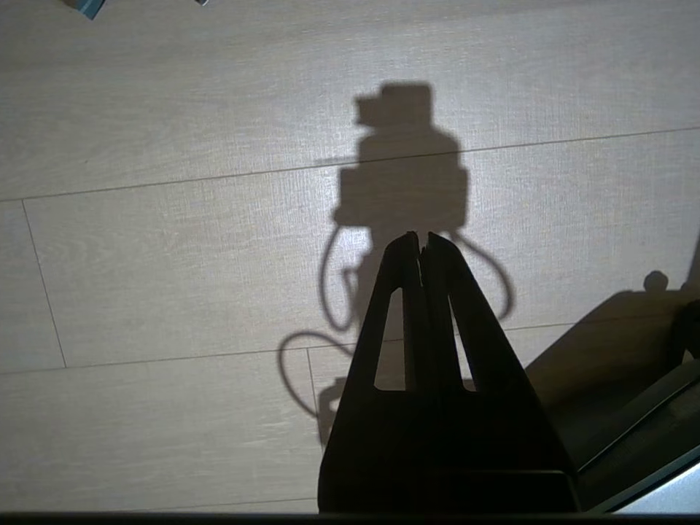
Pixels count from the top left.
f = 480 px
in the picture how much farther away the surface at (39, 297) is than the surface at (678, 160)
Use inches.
3.6
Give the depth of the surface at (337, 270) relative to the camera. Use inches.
20.4
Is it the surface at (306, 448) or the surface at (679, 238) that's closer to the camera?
surface at (679, 238)
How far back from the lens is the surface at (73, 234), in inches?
21.0
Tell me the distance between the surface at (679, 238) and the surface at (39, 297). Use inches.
27.9
